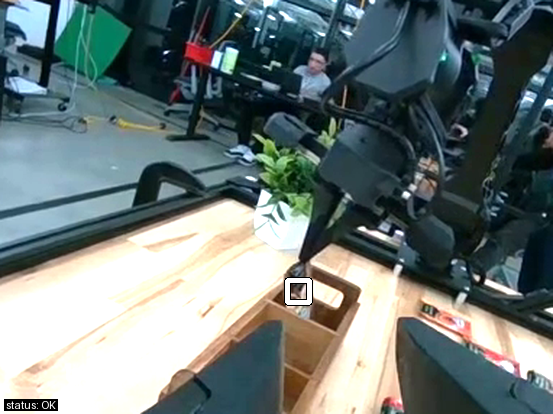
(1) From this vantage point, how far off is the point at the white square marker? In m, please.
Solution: approximately 0.424 metres
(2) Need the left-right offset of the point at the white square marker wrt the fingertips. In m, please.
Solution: 0.013 metres to the left
